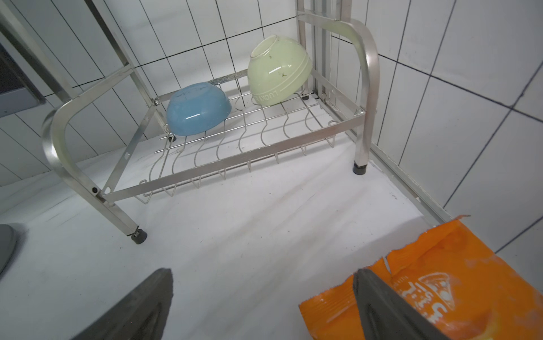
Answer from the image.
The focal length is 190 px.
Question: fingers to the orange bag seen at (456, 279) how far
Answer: About 14.9 cm.

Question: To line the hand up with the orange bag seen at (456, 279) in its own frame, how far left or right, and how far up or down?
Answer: 14.0 cm to the right / 4.1 cm down.

